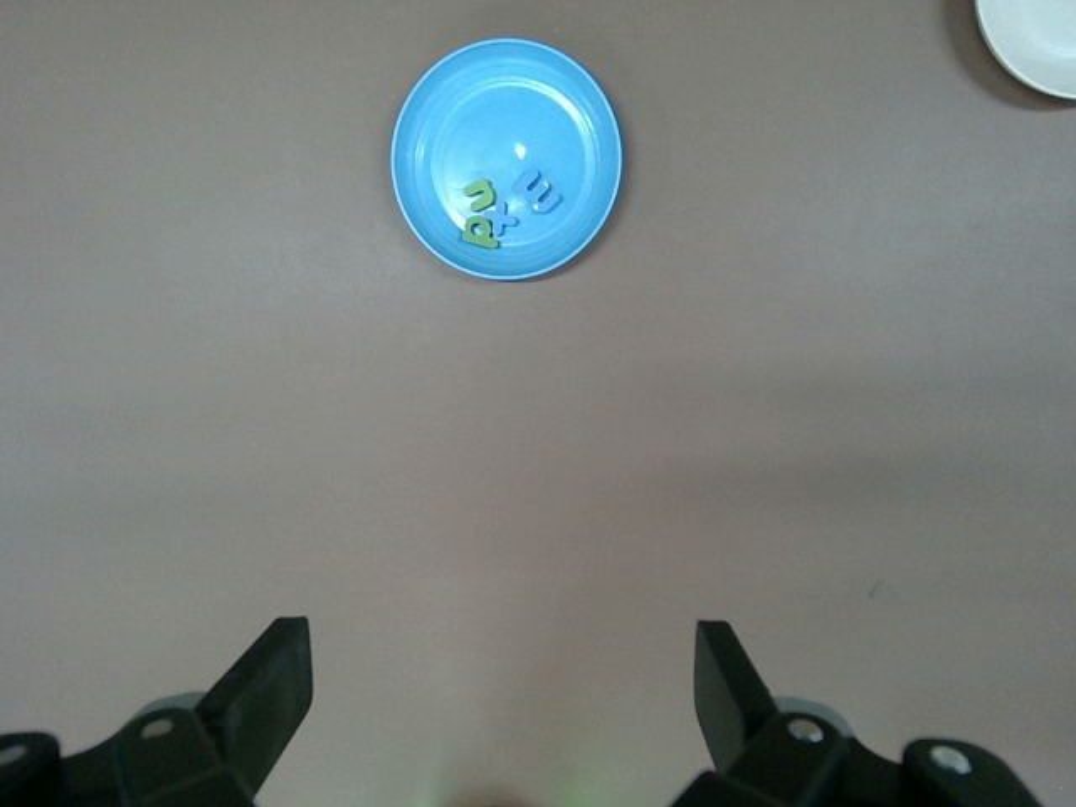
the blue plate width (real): 19.7 cm
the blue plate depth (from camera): 57.0 cm
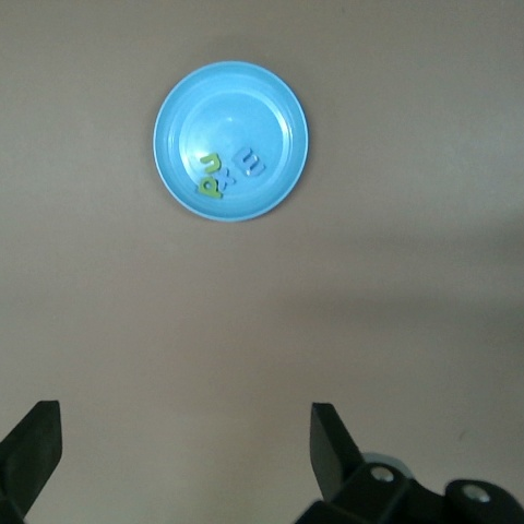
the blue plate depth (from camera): 55.7 cm
